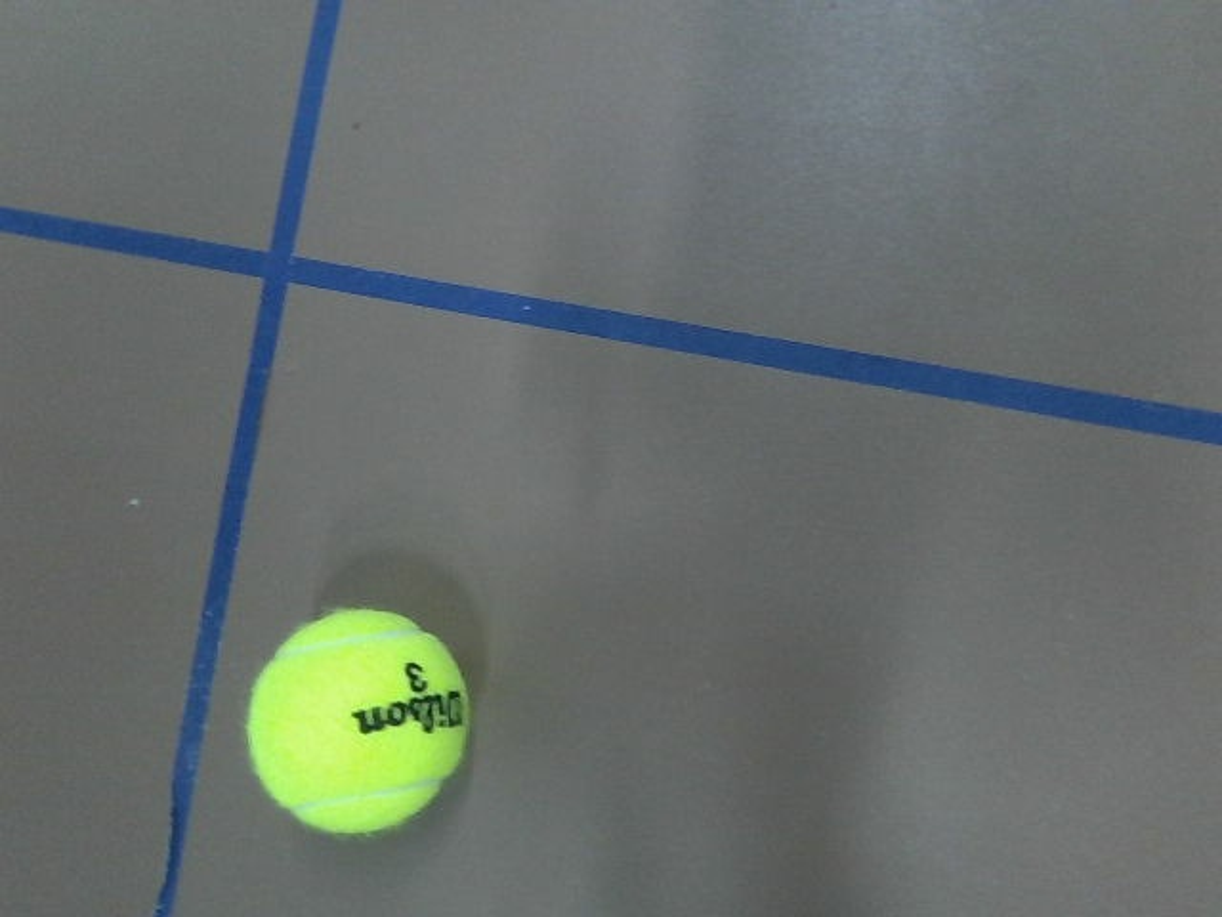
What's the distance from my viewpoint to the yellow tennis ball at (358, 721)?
Maybe 271 mm.
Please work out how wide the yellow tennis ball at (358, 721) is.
Best guess: 67 mm.
